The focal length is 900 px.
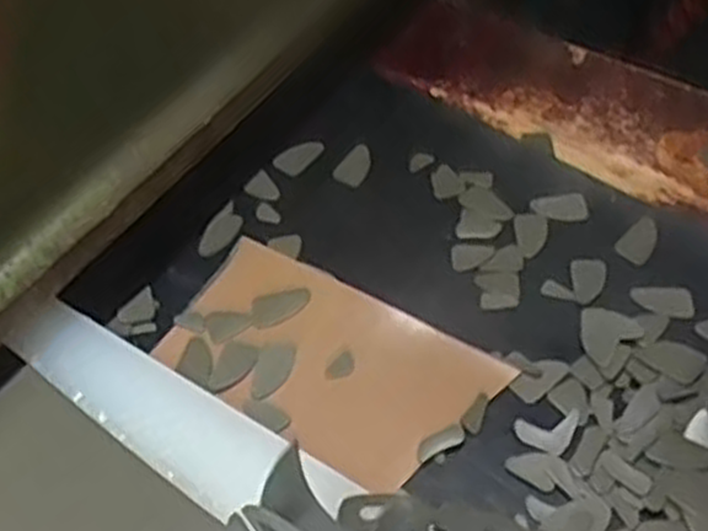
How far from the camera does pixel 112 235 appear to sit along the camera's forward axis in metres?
0.501

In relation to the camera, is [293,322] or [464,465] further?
[293,322]

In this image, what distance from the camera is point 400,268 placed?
23.08 inches

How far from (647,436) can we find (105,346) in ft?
0.996

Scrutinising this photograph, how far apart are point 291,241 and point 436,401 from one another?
15.1 cm

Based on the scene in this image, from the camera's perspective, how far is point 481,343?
542 mm

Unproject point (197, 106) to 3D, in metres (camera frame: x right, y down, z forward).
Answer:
(-0.093, -0.094, 0.535)

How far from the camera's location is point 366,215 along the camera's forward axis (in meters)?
0.612

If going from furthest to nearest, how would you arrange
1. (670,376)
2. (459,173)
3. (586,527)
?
(459,173), (670,376), (586,527)

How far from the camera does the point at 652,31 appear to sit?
1659 millimetres

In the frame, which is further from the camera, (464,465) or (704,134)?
(704,134)

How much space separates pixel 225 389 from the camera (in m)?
0.526

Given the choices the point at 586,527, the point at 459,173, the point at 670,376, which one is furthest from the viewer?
the point at 459,173

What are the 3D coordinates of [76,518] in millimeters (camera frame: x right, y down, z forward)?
(-136, 124, 443)

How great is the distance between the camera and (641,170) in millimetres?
639

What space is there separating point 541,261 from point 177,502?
0.279 m

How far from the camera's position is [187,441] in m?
0.461

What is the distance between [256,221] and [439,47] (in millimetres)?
229

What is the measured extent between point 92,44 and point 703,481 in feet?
1.284

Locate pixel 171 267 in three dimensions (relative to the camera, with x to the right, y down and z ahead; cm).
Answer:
(-11.8, 0.1, 58.5)

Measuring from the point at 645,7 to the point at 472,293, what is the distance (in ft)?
4.054

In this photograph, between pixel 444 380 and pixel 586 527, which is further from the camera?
pixel 444 380

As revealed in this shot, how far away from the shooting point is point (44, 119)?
1.475ft
